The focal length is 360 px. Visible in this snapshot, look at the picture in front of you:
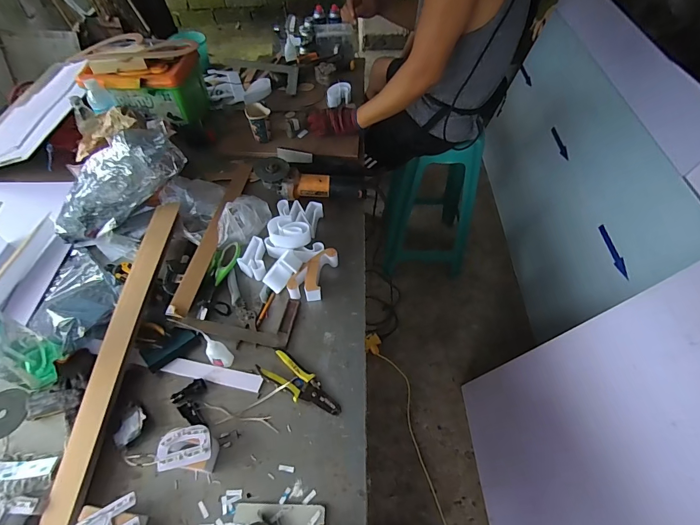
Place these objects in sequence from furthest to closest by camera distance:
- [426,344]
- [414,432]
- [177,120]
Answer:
[426,344] → [414,432] → [177,120]

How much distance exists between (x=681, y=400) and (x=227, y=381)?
0.920 meters

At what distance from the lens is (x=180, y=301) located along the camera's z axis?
2.411ft

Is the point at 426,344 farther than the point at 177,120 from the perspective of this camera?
Yes

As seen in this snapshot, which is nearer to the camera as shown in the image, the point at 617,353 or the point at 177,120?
the point at 617,353

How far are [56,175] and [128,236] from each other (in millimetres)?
360

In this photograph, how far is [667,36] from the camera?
1.383 m

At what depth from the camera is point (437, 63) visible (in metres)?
0.869

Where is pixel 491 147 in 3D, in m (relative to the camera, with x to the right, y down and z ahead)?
(0.792, -0.644, 2.038)

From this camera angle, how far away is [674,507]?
0.741 m

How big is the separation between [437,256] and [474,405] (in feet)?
2.243

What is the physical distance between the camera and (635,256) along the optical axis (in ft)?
3.674

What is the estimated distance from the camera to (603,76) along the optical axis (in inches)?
53.22

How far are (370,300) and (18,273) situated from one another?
3.980 ft

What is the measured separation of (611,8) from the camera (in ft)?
4.515

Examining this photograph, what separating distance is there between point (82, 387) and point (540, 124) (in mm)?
1904

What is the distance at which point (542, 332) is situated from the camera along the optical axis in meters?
1.525

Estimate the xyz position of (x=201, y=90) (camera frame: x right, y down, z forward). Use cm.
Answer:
(-48.0, -55.4, 117.5)

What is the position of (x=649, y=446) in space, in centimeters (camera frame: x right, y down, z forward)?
(65.5, 40.3, 79.4)

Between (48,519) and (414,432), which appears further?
(414,432)

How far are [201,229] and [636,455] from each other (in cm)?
112.6

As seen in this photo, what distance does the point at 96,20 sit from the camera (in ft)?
6.221

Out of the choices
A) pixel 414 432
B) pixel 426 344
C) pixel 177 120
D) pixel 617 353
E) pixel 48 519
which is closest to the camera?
pixel 48 519
